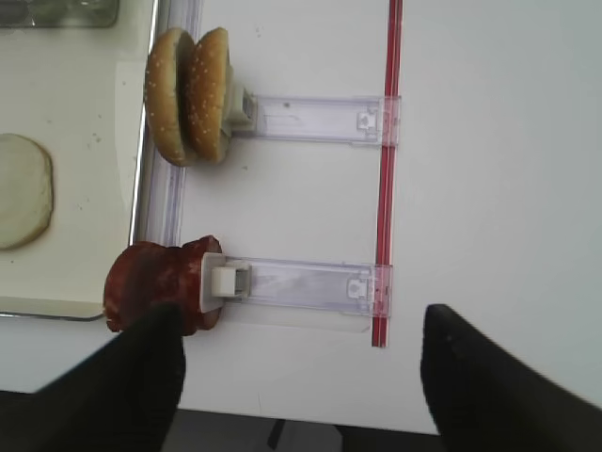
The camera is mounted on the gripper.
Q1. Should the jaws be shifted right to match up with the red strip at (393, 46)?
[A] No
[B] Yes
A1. B

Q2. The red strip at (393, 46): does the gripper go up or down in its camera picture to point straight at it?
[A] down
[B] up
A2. B

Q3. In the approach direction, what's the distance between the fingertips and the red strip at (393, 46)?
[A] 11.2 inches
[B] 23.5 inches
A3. A

